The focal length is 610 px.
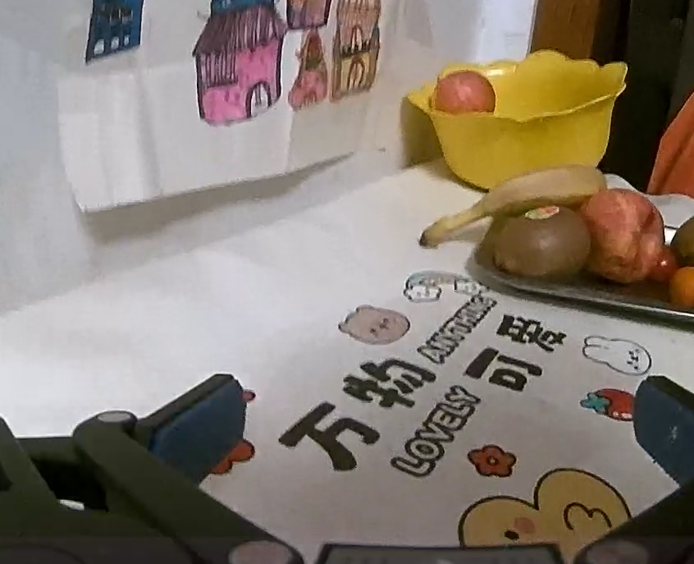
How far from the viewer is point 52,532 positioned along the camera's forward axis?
0.06m

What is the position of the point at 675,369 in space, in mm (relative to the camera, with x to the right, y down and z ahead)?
(178, 52, 298)

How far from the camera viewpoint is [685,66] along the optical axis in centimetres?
83.9

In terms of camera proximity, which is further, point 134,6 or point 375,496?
point 134,6

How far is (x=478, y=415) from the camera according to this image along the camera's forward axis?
0.25 m

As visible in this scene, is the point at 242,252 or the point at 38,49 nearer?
the point at 38,49

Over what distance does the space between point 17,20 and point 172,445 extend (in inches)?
8.94

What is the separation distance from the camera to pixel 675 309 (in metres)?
0.34

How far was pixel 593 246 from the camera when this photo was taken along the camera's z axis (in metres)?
0.38

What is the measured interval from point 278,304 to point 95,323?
9.9 centimetres

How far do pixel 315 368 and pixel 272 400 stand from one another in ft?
0.11

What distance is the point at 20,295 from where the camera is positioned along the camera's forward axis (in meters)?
0.28

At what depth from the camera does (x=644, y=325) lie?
344 mm

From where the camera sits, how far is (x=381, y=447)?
230mm

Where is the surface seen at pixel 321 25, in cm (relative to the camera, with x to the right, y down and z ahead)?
(-2.3, -18.7, 42.1)

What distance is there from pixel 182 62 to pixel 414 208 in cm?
24.4

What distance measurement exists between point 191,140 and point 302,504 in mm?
232

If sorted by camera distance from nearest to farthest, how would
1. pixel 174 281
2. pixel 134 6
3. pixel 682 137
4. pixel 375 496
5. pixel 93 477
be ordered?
1. pixel 93 477
2. pixel 375 496
3. pixel 134 6
4. pixel 174 281
5. pixel 682 137

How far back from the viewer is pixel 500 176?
21.65 inches

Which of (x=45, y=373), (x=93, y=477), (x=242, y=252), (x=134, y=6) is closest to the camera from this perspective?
(x=93, y=477)

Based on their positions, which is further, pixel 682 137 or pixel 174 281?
pixel 682 137

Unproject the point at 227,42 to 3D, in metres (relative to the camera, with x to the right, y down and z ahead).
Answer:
(-0.078, -0.146, 0.353)

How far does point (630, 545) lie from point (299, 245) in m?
0.36
